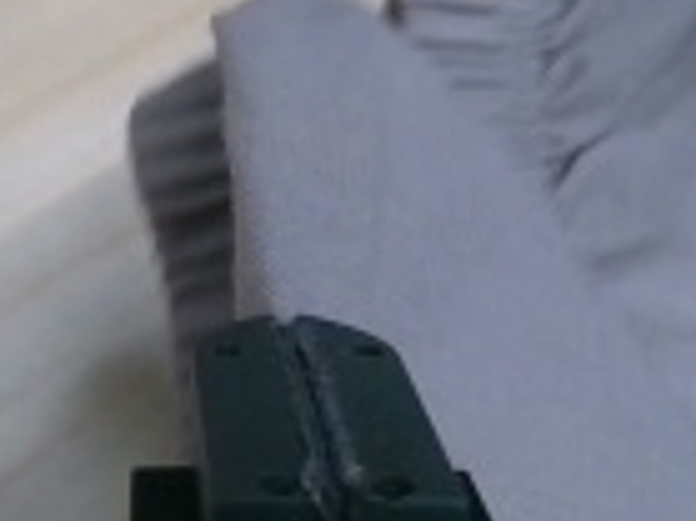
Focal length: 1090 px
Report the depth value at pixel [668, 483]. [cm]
About 18.1 cm from the camera.
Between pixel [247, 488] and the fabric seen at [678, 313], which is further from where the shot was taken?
The fabric seen at [678, 313].
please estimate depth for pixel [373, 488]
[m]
Pixel [373, 488] sits about 0.081 m away.
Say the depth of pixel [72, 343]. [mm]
It's about 183 mm away.
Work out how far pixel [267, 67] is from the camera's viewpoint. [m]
It's roughly 0.172 m from the lens.
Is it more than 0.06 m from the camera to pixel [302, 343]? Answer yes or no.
Yes
